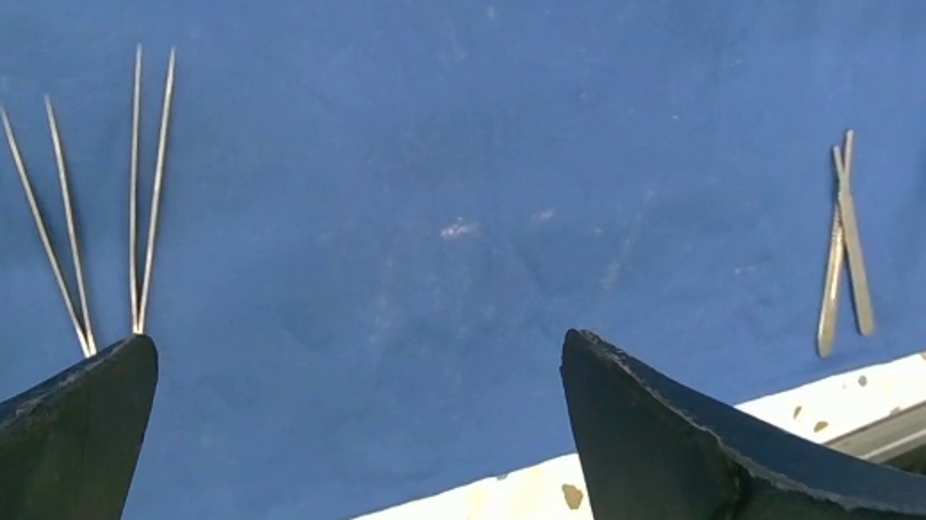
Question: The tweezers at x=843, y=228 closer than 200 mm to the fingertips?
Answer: No

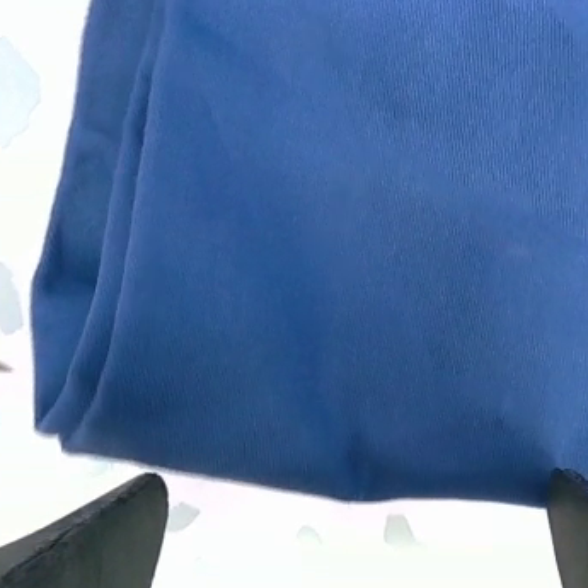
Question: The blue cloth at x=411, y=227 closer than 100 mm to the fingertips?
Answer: Yes

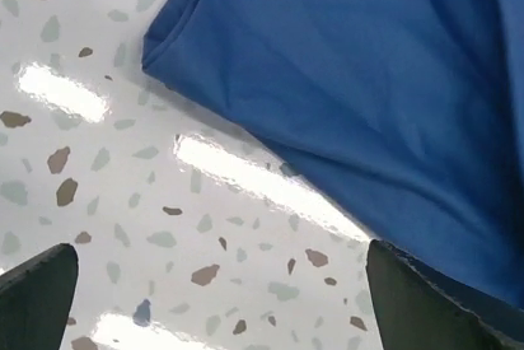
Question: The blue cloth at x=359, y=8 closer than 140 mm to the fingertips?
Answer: No

